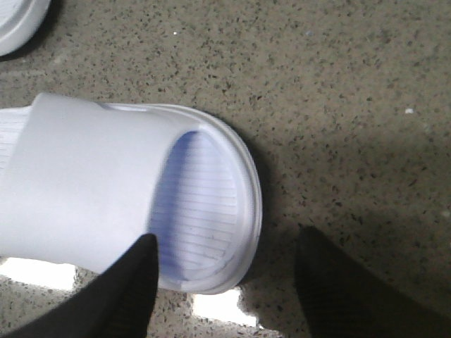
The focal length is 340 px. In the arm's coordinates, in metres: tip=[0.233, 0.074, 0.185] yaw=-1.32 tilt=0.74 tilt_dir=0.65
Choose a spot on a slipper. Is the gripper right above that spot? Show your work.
Slipper: pixel (97, 175)
Going straight down, the gripper lands at: (274, 260)
Error right in the picture ≈ -0.072 m
Error up in the picture ≈ 0.041 m
Picture right, in the arm's axes = (cos(yaw), sin(yaw)) = (cos(-1.32), sin(-1.32)) = (0.248, -0.969)
Picture up, in the arm's axes = (-sin(yaw), cos(yaw)) = (0.969, 0.248)
Move = error right × picture right + error up × picture up = -0.072 × (0.248, -0.969) + 0.041 × (0.969, 0.248) = (0.022, 0.080) m
New position = tip + move = (0.233, 0.074) + (0.022, 0.080) = (0.255, 0.154) m
Length of the move = √(0.022² + 0.080²) = 0.083 m
Lined up (within 0.02 m)? 0.083 ≥ 0.02, so no
